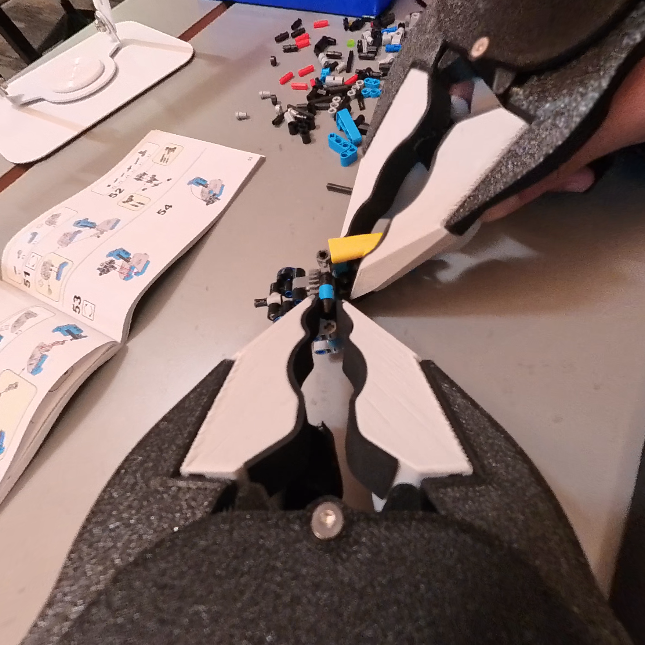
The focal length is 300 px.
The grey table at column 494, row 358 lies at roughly 15.9 cm from the camera.
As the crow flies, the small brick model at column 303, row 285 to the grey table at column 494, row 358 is 11.1 cm.
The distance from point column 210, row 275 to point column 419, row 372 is 16.9 cm.
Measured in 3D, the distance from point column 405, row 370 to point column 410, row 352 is 0.9 cm.
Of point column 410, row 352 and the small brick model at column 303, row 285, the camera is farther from the small brick model at column 303, row 285.
